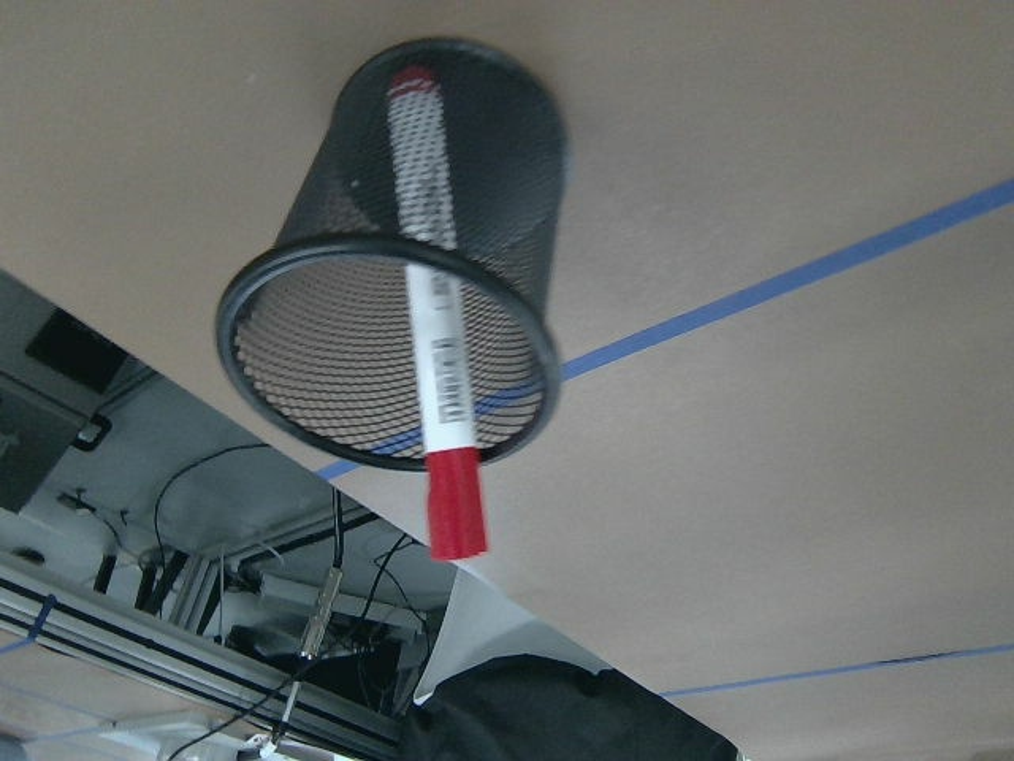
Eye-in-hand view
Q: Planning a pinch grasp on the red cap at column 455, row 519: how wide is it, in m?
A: Roughly 0.015 m
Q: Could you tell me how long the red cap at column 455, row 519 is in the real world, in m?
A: Roughly 0.030 m
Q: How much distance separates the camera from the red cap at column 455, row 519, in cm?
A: Roughly 20.7 cm
